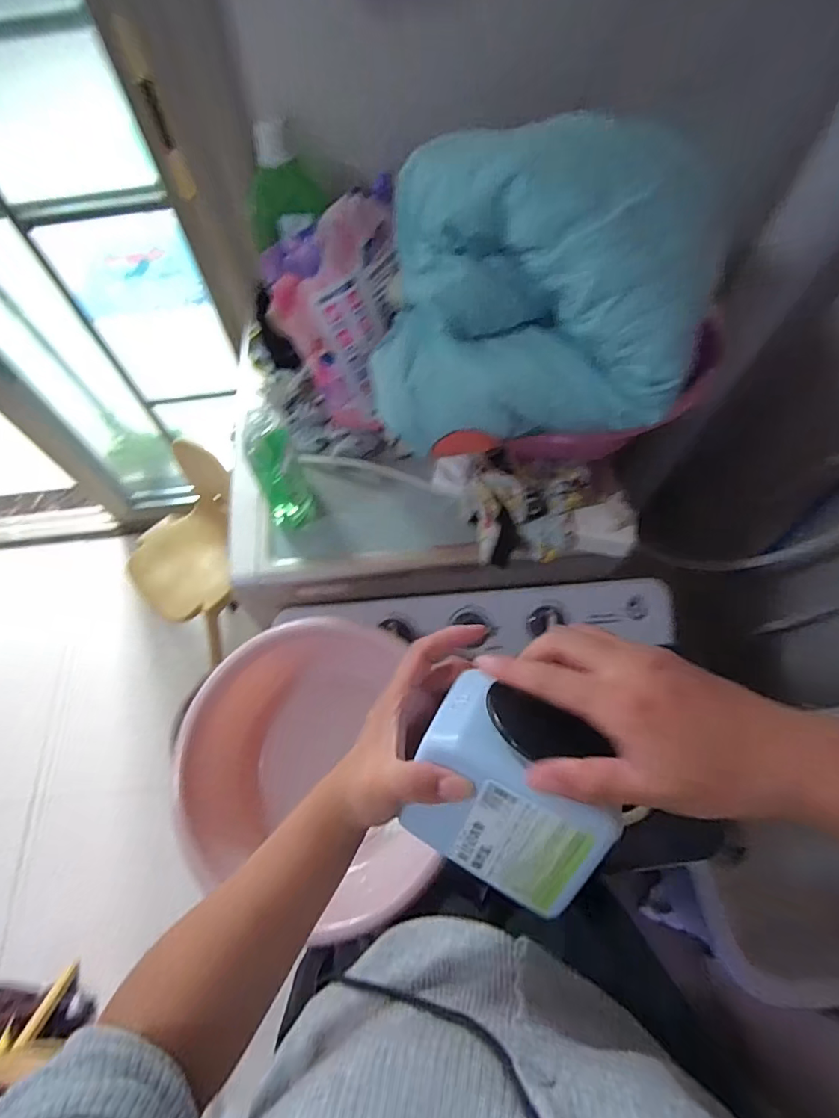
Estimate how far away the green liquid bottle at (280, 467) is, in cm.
64.8
